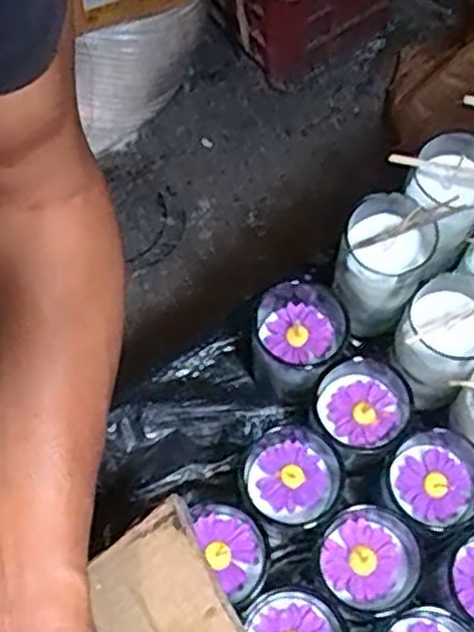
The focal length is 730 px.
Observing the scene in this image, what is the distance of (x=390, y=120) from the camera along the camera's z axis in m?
1.512

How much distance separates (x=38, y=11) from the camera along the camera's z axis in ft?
0.985

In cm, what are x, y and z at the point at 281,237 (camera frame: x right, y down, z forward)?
(9.3, -16.3, 153.6)

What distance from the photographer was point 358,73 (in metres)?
1.592

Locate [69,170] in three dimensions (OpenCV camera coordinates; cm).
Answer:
(-8.5, -7.4, 37.8)

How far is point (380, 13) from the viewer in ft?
5.210

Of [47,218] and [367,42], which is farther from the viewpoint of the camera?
[367,42]

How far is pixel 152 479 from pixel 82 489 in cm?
19.4

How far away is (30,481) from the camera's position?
0.385 metres

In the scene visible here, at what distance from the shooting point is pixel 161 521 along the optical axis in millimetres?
395

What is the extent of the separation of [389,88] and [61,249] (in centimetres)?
133.1

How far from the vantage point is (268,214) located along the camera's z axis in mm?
1519

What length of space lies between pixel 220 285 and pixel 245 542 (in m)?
1.065

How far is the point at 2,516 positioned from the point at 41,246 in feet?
0.476

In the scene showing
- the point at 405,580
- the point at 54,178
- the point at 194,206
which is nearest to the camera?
the point at 54,178

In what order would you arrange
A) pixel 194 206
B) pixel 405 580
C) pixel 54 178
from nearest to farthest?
pixel 54 178, pixel 405 580, pixel 194 206

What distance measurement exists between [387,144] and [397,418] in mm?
1077

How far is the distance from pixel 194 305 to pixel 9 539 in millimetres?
1171

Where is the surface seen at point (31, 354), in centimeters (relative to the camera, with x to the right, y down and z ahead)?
(-10.8, 2.1, 38.6)

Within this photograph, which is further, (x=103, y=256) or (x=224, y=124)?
(x=224, y=124)

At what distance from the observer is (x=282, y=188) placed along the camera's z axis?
151.8 centimetres

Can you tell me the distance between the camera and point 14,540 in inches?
15.06

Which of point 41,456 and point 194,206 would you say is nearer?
point 41,456
